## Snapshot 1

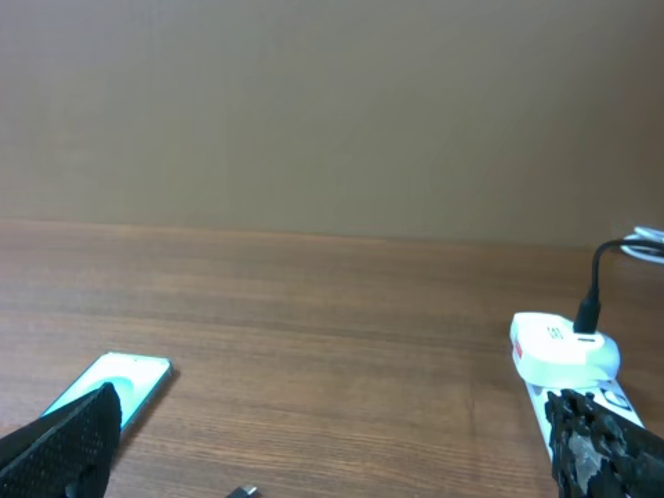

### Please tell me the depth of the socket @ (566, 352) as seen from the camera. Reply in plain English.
The estimated depth of the socket @ (566, 352) from the camera is 320 millimetres.

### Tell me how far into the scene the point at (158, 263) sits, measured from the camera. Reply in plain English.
Seen from the camera, the point at (158, 263) lies at a depth of 567 millimetres.

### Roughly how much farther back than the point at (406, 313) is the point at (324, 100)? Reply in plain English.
Depth-wise, the point at (324, 100) exceeds the point at (406, 313) by 106 millimetres.

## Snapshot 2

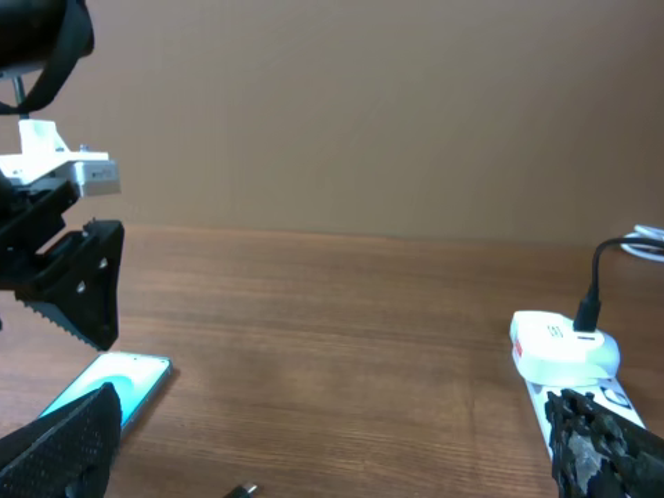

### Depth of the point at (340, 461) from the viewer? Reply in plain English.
The distance from the camera to the point at (340, 461) comes out to 302 millimetres.

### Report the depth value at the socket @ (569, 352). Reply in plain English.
The socket @ (569, 352) has a depth from the camera of 319 millimetres.

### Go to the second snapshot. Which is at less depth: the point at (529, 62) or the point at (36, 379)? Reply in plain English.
From the camera's viewpoint, the closer of the point at (529, 62) and the point at (36, 379) is the point at (36, 379).

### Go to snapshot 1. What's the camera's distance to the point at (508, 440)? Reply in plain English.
The estimated depth of the point at (508, 440) from the camera is 319 millimetres.

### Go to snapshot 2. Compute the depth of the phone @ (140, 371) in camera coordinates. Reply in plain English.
In camera coordinates, the phone @ (140, 371) has a depth of 369 millimetres.

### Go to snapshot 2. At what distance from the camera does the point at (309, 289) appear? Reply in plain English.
The point at (309, 289) appears at a camera distance of 504 millimetres.

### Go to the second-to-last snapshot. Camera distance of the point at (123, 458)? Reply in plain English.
The z-distance from the camera to the point at (123, 458) is 305 millimetres.

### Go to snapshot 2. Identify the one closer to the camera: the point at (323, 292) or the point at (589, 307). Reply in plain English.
Of the point at (323, 292) and the point at (589, 307), the camera is closer to the point at (589, 307).

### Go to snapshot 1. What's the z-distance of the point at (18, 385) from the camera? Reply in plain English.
The distance from the camera to the point at (18, 385) is 368 millimetres.

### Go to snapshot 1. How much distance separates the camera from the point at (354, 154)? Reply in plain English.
The distance between the lens and the point at (354, 154) is 598 millimetres.

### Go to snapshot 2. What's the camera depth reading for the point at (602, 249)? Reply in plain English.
The depth of the point at (602, 249) is 590 millimetres.

